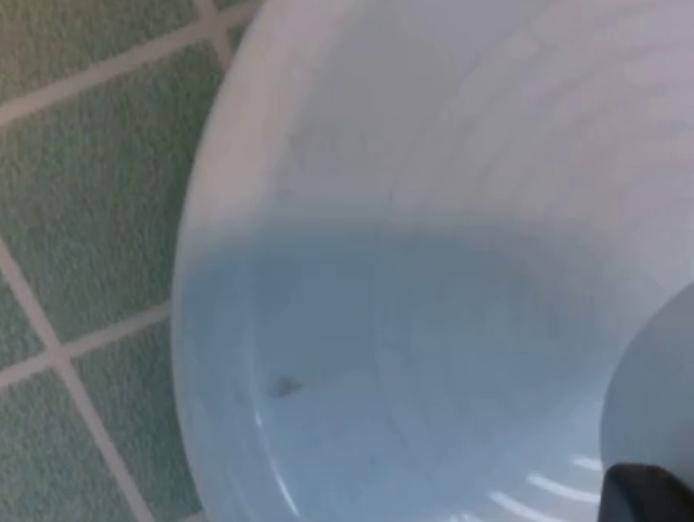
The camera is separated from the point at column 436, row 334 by 0.173m.
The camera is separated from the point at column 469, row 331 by 0.173m.
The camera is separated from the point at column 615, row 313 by 0.175m.
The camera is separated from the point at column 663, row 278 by 0.174m.
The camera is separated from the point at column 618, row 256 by 0.173m.
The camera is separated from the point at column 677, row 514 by 0.100m.
